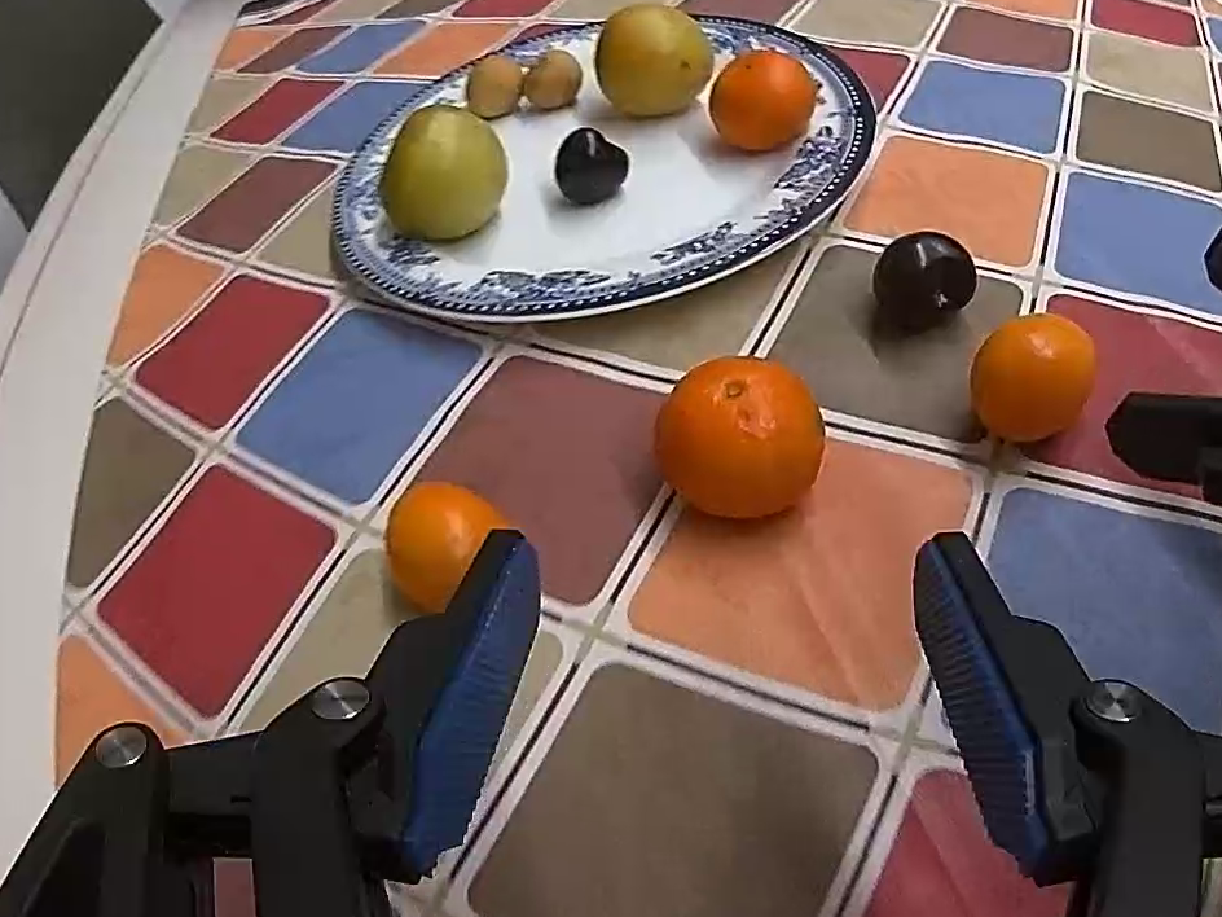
> With the gripper camera view in mind, would the dark plum be narrower than 3 in? Answer in JSON.
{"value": true}
> Horizontal centring check: should the blue-and-white plate @ (801, 224) move left or right, with the camera held still? Answer in JSON.
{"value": "left"}
